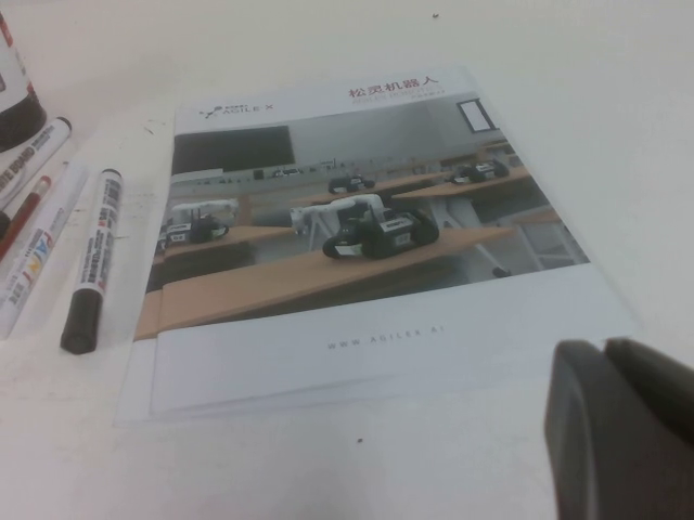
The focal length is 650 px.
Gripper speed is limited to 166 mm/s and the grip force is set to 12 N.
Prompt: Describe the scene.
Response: Two overlapping brochures with a picture of small tracked robots with arms lie on a white surface. Several markers and a thin reddish-brown pen or pencil are on the left, beside part of a white and black object. A dark gripper part shows at the lower right.

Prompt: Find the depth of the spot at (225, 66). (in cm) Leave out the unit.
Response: 55.9

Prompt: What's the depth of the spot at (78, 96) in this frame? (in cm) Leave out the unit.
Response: 54.0

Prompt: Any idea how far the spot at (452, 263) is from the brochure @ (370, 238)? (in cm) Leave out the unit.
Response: 4.9

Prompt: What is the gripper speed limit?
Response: 166 mm/s

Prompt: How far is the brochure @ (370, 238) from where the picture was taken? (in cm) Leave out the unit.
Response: 36.1

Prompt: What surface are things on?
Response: They are on a white, slightly marked tabletop.

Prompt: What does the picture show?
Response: It shows AgileX brochures on a white surface with several markers to their left.

